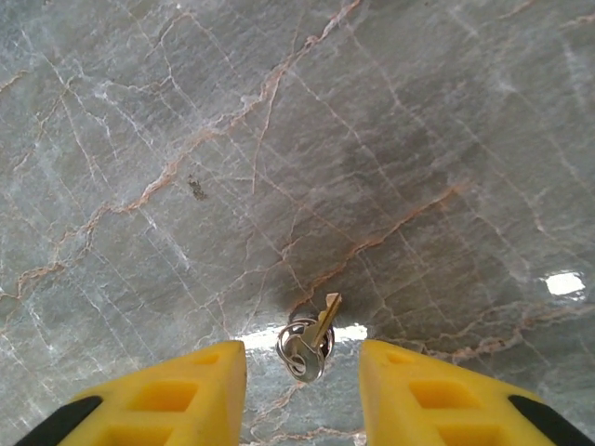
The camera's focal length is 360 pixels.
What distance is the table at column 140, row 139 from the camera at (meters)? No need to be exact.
Approx. 0.11 m.
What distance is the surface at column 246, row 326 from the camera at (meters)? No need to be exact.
Approx. 0.11 m.
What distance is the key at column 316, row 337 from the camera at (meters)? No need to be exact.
Approx. 0.10 m.
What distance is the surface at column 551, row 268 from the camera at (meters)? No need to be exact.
Approx. 0.08 m.
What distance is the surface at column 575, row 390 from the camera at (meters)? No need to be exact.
Approx. 0.09 m.
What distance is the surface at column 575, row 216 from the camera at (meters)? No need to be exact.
Approx. 0.08 m.
